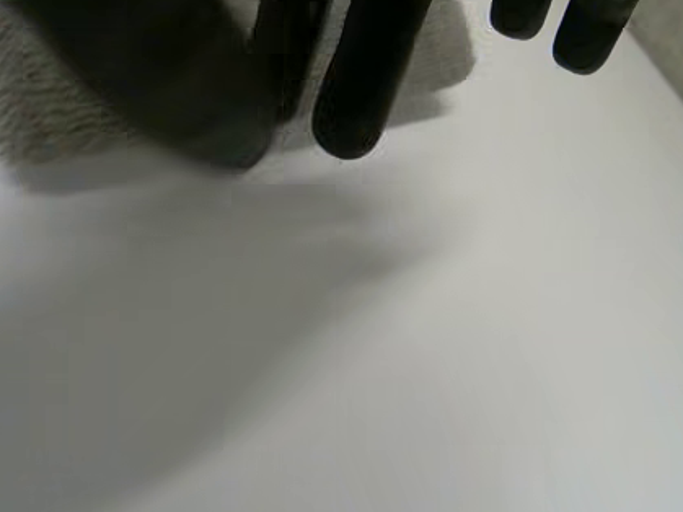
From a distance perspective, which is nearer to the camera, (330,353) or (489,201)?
(330,353)

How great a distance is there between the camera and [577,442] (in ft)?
0.95

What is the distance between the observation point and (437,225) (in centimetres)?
29.7

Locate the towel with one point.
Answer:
(12, 97)

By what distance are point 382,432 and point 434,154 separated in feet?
0.47

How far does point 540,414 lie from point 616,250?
0.14 meters

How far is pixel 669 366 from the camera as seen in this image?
0.36 meters

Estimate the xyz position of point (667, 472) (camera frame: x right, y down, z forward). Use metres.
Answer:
(0.158, 0.104, 0.321)

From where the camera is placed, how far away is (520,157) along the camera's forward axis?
14.13 inches

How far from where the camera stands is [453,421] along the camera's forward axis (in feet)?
0.84

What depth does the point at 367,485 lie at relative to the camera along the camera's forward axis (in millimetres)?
223

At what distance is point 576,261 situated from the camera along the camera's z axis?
34.4 centimetres

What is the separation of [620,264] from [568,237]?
0.150 ft

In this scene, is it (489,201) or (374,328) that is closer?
(374,328)

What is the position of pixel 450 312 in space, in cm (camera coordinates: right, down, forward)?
(4.7, 2.4, 27.9)

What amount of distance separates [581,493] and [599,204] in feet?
0.58

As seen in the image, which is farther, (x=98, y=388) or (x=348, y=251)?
(x=348, y=251)

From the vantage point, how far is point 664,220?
1.451 feet
